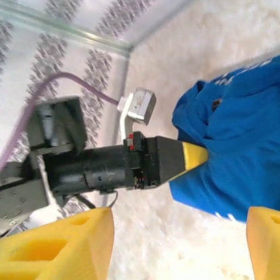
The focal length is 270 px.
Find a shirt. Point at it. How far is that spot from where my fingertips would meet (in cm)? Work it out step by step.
Where the fingertips would meet: pixel (180, 220), depth: about 9.3 cm
Shirt: pixel (261, 136), depth: about 25.9 cm
Ahead = object depth - fingertip depth = 25.9 - 9.3 = 16.6 cm
Right of the fingertips: about 7.9 cm
Down from the fingertips: about -1.8 cm
Total distance = sqrt(ahead^2 + right^2 + down^2) = sqrt(16.6^2 + 7.9^2 + (-1.8)^2) = 18.5 cm
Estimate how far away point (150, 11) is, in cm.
63.8
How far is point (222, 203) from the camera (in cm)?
28.8
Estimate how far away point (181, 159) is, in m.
0.33
